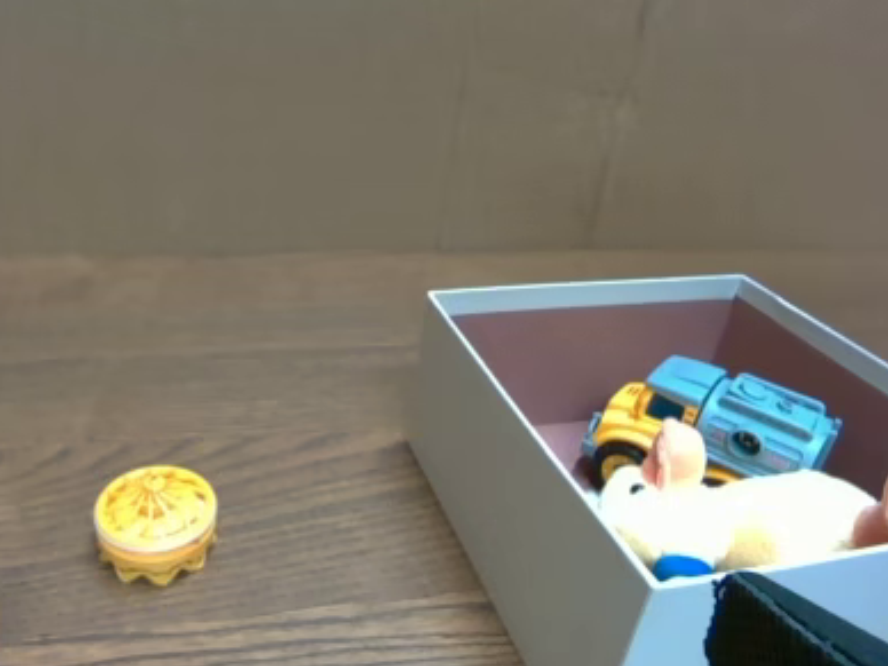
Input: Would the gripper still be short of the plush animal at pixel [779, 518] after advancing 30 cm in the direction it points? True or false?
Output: false
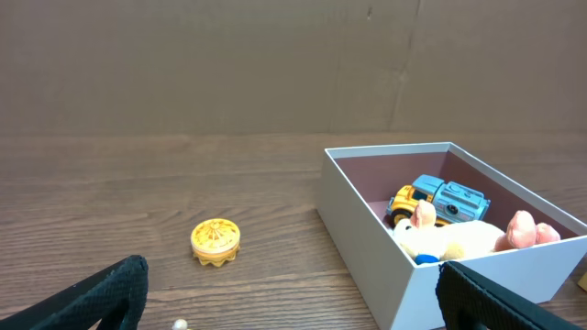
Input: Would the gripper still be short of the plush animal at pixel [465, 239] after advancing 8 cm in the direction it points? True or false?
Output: true
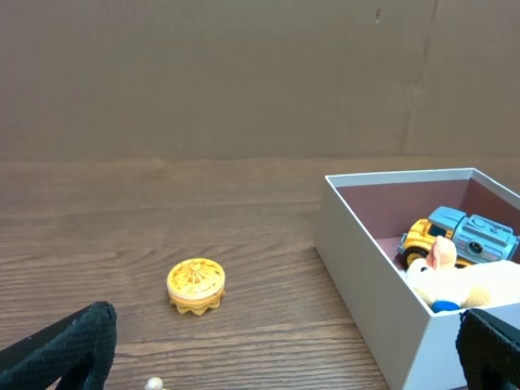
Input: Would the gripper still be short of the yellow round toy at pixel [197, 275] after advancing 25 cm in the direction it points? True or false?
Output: false
